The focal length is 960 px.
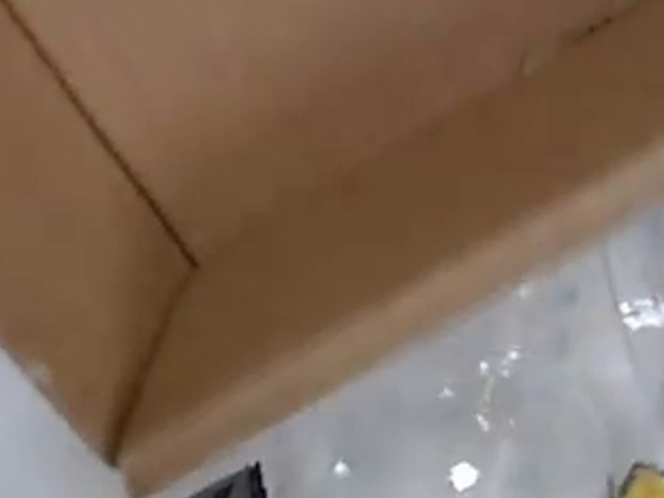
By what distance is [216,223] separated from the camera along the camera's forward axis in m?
0.145

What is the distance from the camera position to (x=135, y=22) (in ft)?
0.454

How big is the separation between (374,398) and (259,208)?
0.109 ft

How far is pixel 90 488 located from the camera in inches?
6.14

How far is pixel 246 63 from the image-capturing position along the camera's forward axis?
139 millimetres

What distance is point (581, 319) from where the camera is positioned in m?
0.140

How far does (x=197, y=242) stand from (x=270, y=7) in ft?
0.115

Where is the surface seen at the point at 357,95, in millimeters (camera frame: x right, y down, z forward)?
(4, -22, 140)

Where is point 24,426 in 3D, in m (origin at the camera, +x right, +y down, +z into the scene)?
(-0.049, 0.028, 0.154)

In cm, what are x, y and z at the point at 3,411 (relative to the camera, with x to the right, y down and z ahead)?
(-5.3, 2.6, 15.3)

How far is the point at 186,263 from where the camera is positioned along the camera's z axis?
145 mm

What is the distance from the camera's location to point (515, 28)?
0.449 feet

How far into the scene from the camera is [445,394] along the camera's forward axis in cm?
13.6

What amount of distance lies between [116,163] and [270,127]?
0.023 m

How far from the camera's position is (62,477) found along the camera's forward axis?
0.510 ft
